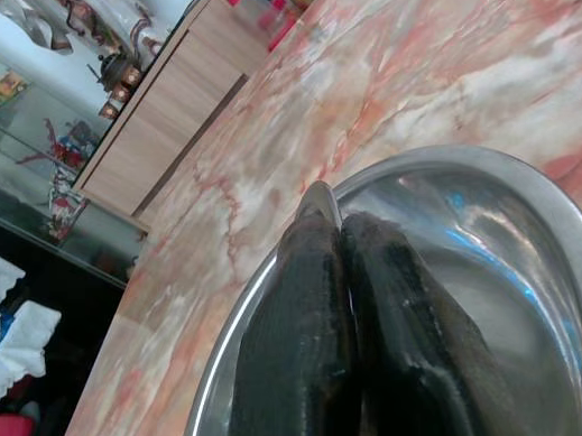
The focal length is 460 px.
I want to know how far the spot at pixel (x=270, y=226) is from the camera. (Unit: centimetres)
38.2 cm.
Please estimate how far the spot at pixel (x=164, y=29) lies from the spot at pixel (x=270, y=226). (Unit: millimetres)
1154 mm.
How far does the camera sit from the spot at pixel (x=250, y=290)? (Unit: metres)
0.223 m.
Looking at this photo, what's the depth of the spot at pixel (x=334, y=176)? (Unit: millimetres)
333 mm.
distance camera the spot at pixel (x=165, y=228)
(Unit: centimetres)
72.3 cm.
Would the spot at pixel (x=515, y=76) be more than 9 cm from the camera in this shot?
Yep.
